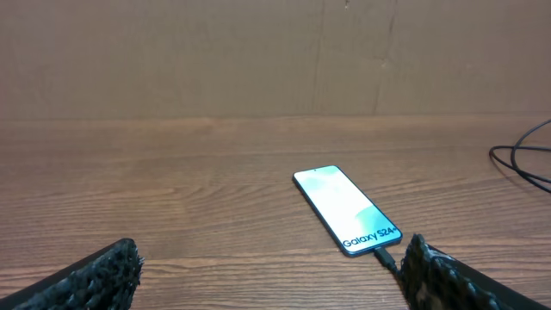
Depth reading at the phone? 12.7 inches
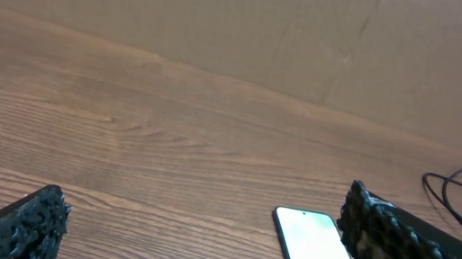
Depth reading at the phone? 12.3 inches
